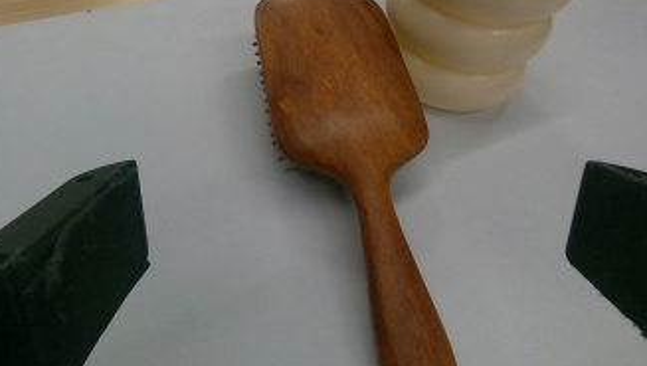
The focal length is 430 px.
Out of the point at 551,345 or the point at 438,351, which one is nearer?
the point at 438,351

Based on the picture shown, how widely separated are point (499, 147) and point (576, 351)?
0.125 metres

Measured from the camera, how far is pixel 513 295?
0.213m

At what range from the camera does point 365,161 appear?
210 millimetres

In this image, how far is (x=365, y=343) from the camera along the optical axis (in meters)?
0.190

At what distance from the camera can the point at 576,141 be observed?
288mm

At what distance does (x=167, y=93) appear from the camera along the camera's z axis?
27.0cm

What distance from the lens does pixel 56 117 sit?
247 mm

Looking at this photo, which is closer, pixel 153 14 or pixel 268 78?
pixel 268 78

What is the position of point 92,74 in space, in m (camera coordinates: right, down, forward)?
(-0.152, -0.071, 0.273)

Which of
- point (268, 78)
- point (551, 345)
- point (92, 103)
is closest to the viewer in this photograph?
point (551, 345)

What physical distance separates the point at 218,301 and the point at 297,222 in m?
0.056

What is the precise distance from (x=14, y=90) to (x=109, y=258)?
24.6cm

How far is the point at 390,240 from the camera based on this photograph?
0.639 feet

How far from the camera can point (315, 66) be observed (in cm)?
23.1

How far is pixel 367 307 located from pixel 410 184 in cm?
8.0

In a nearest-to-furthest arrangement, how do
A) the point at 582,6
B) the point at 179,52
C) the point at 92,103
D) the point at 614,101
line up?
the point at 92,103, the point at 179,52, the point at 614,101, the point at 582,6

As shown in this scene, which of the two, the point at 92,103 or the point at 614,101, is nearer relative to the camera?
the point at 92,103

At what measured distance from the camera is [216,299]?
0.193 m

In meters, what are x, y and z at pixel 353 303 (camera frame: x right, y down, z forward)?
(0.013, 0.056, 0.201)

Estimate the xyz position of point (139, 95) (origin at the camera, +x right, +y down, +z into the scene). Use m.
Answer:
(-0.116, -0.055, 0.266)

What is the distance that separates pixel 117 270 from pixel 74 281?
0.040 feet

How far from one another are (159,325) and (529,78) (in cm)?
30.2
